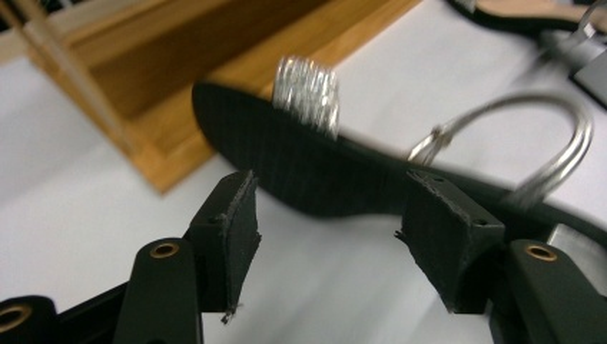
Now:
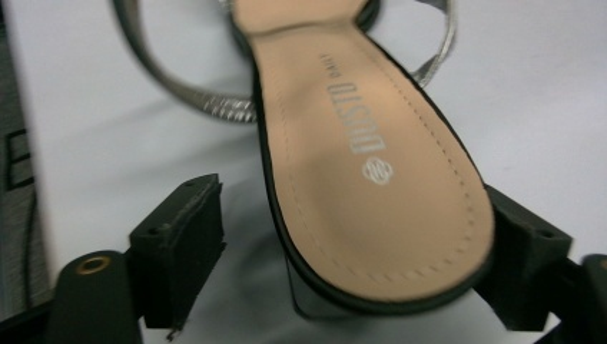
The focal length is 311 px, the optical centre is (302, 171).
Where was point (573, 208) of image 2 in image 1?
out of view
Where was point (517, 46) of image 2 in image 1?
[397, 276]
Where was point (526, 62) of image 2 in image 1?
[408, 295]
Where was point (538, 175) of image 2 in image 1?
out of view
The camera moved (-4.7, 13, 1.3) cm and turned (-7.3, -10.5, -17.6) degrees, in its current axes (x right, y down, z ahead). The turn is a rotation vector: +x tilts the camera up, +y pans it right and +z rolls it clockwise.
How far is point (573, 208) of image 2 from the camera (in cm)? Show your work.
Match in image 1: out of view, so can't triangulate
Estimated depth ~ 13.0 cm
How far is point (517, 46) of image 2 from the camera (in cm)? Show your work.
Match in image 1: (397, 276)
Lens distortion: small
With the camera's turn undone = (397, 276) rotated by (7.3, 10.5, 17.6) degrees = (425, 272)
Shift in y = 272 - 46 = 226 px
Pixels from centre = 272 - 171 = 101 px
Depth = (focal length * move down - pixels from centre * move ahead) / shift = (311 * 13 - 101 * 1.3) / 226 = (4043 - 131.3) / 226 = 3911.7 / 226 = 17.3 cm
